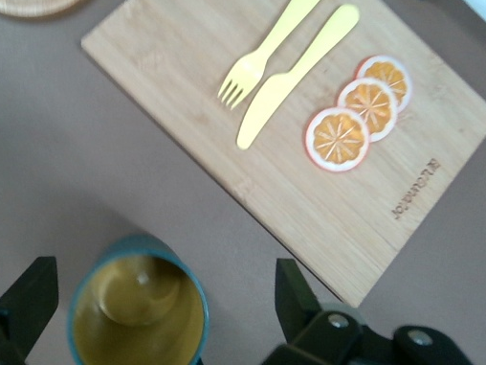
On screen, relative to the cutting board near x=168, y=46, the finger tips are lower.
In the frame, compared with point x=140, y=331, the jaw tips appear higher.
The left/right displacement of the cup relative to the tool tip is 0.031 meters left.
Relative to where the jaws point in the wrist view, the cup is 0.088 meters down.
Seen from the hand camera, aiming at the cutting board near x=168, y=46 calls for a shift up.
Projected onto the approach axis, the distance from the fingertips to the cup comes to 0.128 meters.
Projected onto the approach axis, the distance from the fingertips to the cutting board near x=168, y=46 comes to 0.169 meters.
